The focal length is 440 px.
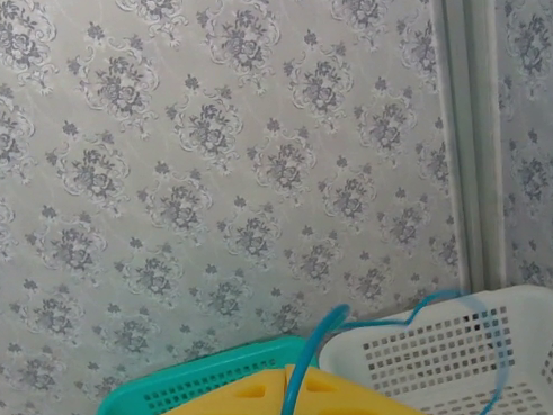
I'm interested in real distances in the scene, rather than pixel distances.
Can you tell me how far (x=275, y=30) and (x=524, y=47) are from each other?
215 mm

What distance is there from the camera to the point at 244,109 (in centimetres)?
42.2

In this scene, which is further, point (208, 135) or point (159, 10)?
point (208, 135)

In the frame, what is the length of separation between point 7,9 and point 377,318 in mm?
514

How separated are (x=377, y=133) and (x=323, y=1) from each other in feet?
0.463

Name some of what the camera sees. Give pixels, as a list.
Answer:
- blue cable (303, 367)

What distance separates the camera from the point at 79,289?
0.463 m

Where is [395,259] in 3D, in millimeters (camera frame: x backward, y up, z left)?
(-544, -65, -148)

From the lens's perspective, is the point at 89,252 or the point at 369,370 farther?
the point at 369,370

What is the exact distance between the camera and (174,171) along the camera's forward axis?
1.418 ft

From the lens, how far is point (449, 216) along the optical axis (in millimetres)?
534

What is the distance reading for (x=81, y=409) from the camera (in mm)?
533

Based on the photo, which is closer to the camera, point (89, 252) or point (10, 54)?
point (10, 54)

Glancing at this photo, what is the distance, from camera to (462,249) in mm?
556

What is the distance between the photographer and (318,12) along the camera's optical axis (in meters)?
0.400

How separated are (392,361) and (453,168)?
230mm

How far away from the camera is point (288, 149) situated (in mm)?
450

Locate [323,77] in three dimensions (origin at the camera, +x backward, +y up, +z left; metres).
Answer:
(-0.426, 0.125, -0.045)
